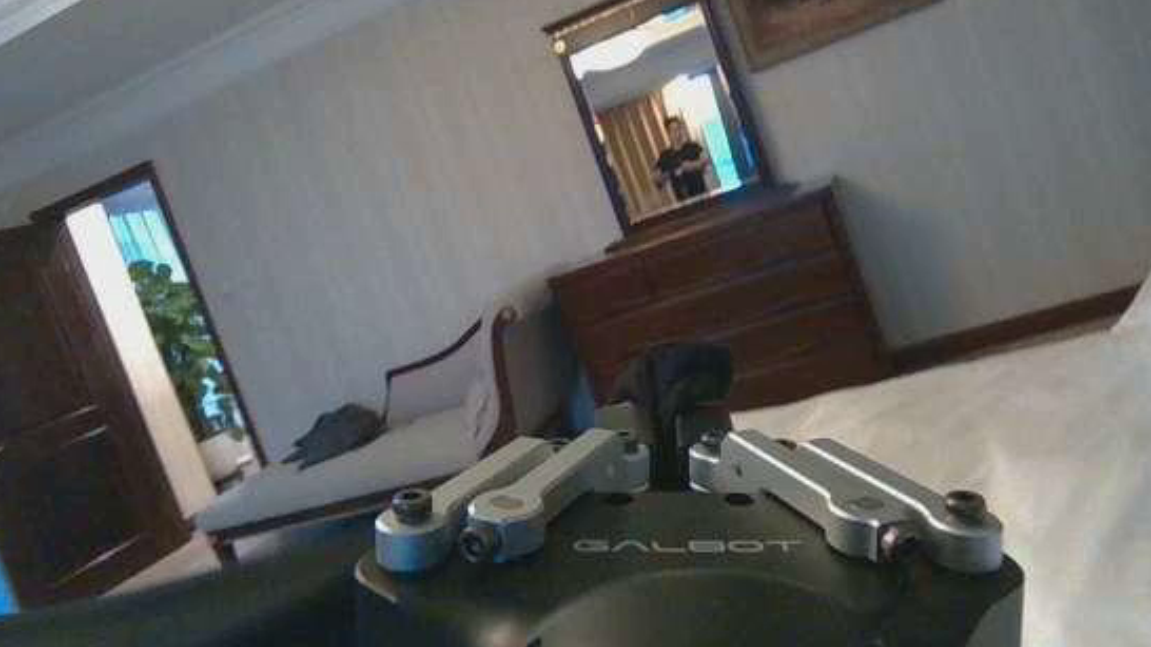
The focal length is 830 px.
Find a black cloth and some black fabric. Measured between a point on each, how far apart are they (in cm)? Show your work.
Black cloth: at (686, 182), depth ≈ 356.5 cm
Black fabric: at (348, 426), depth ≈ 391.1 cm
Difference across the image ≈ 194.2 cm
Depth difference = 391.1 - 356.5 = 34.6 cm
Distance = √(difference across the image² + depth difference²) = √(194.2² + 34.6²) = 197.3 cm
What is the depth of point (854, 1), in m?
3.295
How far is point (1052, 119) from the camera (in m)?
3.170
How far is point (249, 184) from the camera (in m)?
4.215
